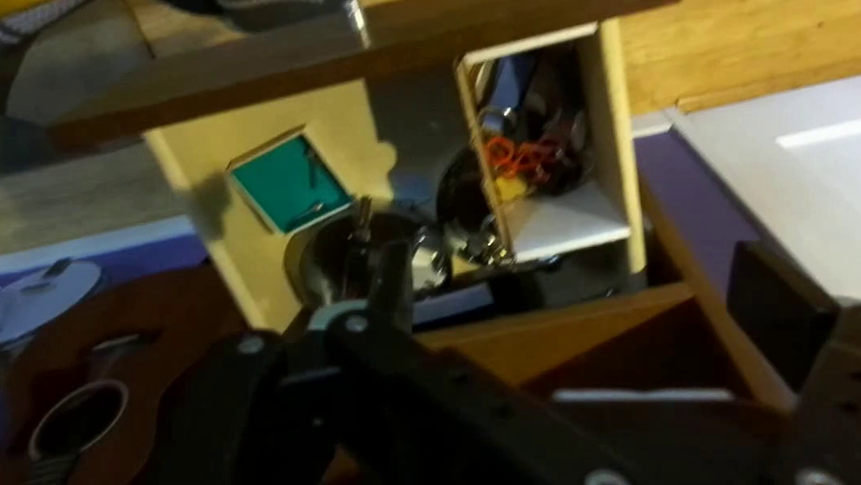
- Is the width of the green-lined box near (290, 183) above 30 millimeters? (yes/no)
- yes
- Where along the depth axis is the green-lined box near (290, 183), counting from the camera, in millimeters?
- around 460 millimeters
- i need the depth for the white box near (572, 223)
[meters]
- around 0.404 meters
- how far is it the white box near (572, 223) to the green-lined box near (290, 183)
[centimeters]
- around 21.8 centimeters
